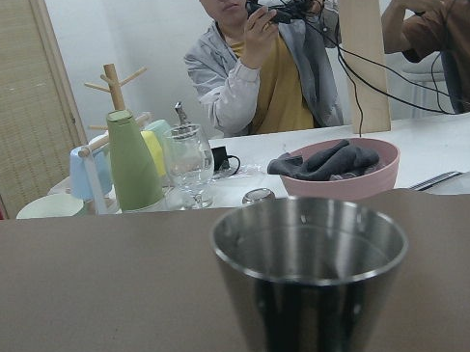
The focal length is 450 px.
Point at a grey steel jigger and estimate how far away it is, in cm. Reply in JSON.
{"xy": [291, 313], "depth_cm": 18.2}
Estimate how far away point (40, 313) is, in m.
0.44
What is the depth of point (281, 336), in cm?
19.1
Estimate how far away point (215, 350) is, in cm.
34.9
